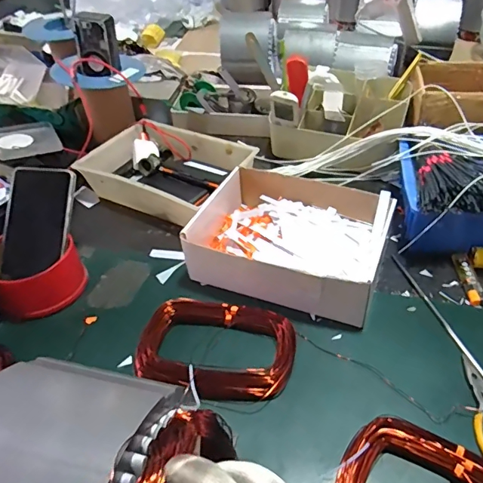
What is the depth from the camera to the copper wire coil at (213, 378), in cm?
48.9
